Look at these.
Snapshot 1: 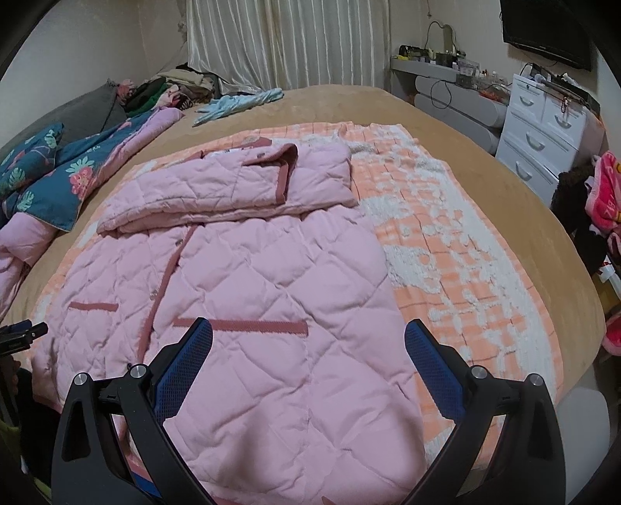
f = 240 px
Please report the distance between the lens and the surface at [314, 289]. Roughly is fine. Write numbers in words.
twenty-three centimetres
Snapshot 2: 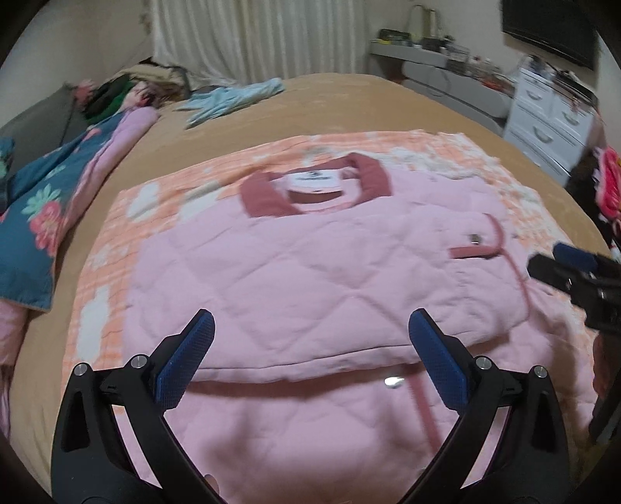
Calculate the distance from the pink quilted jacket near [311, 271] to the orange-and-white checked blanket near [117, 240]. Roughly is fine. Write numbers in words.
forty-two centimetres
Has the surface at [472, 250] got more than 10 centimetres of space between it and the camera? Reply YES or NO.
YES
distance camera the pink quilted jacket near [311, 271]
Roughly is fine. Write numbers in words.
twenty-one centimetres
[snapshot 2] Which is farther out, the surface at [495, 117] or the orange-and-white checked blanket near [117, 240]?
the surface at [495, 117]
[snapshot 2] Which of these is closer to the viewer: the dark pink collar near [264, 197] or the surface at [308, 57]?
the dark pink collar near [264, 197]
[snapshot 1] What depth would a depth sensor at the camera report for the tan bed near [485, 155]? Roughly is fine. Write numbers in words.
fifty centimetres
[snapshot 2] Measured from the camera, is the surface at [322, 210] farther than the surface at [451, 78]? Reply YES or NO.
NO
